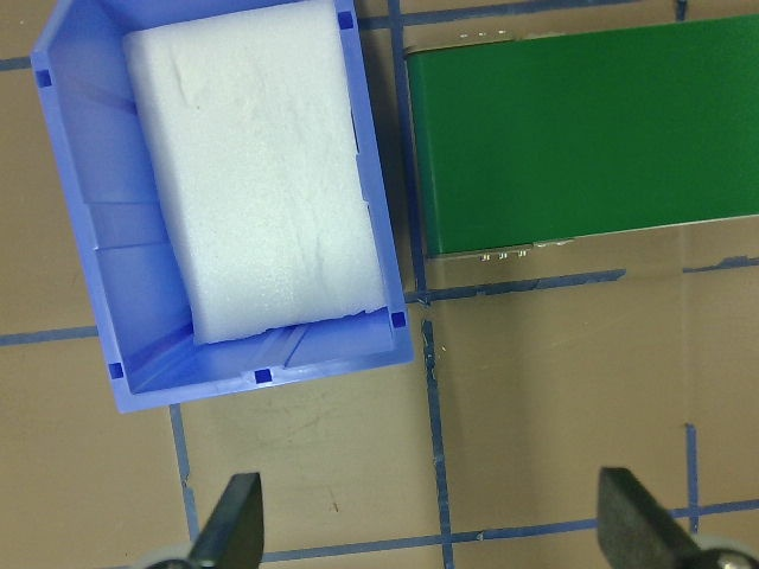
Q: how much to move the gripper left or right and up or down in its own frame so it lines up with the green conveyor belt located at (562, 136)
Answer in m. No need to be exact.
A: 0.12 to the right, then 0.14 up
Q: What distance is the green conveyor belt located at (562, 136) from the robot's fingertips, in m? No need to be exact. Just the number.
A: 0.33
